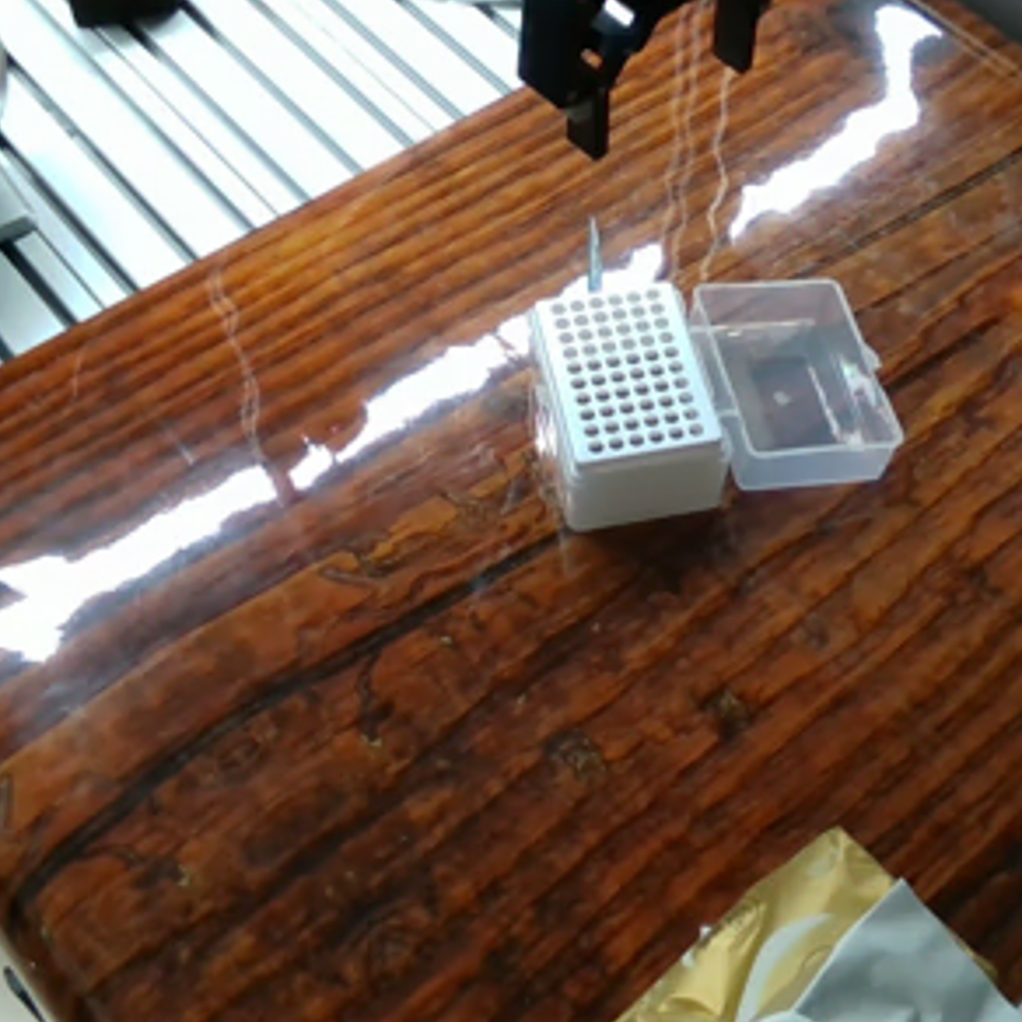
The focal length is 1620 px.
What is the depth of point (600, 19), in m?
0.677
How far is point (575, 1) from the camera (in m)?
0.639
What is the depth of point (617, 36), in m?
0.672
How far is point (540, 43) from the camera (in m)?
0.673
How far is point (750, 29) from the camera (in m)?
0.739
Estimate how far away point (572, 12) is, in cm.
64.2
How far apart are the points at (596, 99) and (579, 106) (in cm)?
0.8
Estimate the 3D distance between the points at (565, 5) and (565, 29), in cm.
1.2
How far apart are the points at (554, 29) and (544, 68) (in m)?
0.026
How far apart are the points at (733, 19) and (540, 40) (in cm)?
12.2
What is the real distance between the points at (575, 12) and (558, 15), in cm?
0.7
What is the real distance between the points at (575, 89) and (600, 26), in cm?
2.9
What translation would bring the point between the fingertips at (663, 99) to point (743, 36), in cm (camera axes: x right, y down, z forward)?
3.7, -2.9, 0.0
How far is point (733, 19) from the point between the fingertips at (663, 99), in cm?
4.9
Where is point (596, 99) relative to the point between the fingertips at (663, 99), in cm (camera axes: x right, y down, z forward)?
-3.0, 1.0, -5.0
